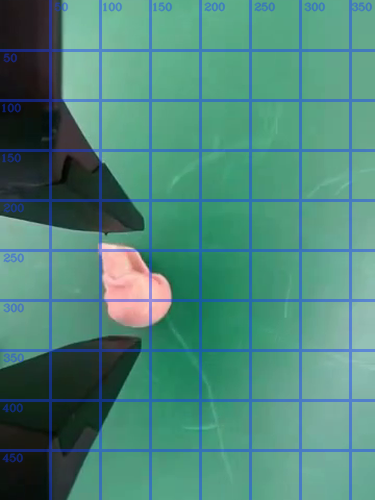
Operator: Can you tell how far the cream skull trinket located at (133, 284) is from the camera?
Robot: Approx. 113 mm
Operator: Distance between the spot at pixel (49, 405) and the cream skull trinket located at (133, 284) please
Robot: Approx. 53 mm
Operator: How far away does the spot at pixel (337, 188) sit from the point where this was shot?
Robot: Approx. 115 mm
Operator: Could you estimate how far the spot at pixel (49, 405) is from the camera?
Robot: Approx. 64 mm
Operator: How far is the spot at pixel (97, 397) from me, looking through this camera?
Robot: Approx. 71 mm
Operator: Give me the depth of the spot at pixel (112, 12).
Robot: Approx. 150 mm
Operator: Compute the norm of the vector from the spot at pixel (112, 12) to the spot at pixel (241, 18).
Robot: Approx. 59 mm
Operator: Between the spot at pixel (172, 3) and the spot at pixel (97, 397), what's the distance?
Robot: Approx. 154 mm
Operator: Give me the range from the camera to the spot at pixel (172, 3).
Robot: Approx. 143 mm
